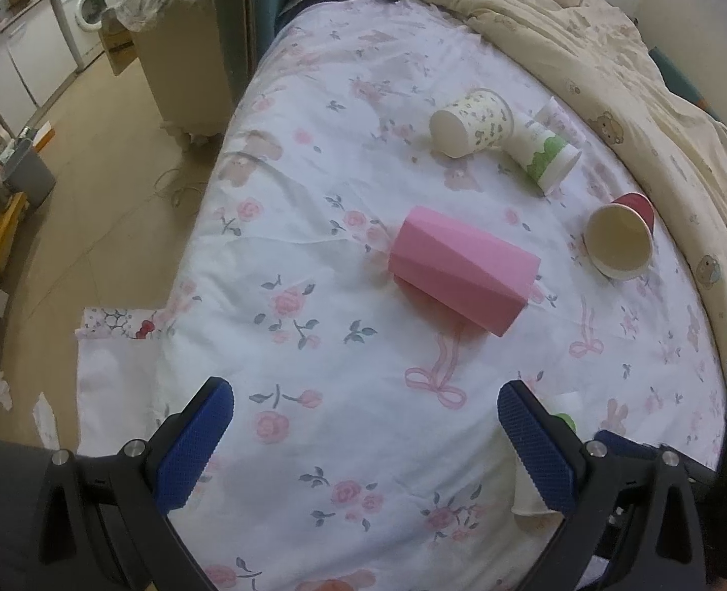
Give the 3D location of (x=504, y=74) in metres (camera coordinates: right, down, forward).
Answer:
(0.241, -0.376, 0.395)

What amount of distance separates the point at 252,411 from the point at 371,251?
0.143m

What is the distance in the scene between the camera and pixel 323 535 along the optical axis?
0.152m

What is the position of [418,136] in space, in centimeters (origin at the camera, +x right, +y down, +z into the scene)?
(5.9, -16.8, 29.8)

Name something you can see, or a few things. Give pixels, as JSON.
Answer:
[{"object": "beige quilt", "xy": [616, 52]}]

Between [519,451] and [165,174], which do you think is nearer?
[519,451]

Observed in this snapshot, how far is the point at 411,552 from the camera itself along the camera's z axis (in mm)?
159

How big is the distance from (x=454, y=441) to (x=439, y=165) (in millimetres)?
249

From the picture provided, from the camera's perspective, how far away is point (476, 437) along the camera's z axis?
198 mm

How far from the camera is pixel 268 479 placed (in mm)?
159

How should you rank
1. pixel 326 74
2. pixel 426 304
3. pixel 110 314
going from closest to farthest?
1. pixel 426 304
2. pixel 326 74
3. pixel 110 314

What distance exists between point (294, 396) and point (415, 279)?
11.2 centimetres

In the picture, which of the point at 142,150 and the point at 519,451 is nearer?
the point at 519,451

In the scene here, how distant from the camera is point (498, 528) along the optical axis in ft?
0.562

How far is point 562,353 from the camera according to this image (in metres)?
0.236

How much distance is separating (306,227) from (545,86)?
0.533 metres

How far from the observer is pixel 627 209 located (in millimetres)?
222

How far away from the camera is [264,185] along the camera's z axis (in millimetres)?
231
